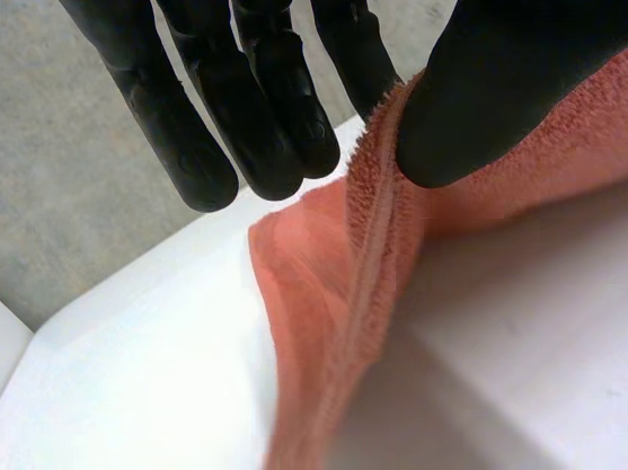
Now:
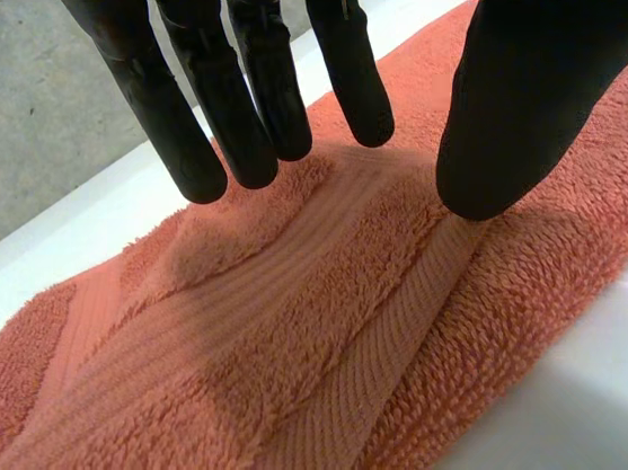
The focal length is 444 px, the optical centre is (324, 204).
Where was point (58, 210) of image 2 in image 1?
[220, 215]
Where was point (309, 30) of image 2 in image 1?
hidden
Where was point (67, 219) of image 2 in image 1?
[232, 225]
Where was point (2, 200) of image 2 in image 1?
[177, 203]
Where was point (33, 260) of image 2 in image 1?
[214, 257]
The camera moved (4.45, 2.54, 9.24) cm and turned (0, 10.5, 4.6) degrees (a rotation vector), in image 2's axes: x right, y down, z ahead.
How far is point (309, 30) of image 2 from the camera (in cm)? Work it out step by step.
Match in image 1: hidden, so can't triangulate
Depth ≈ 65.0 cm
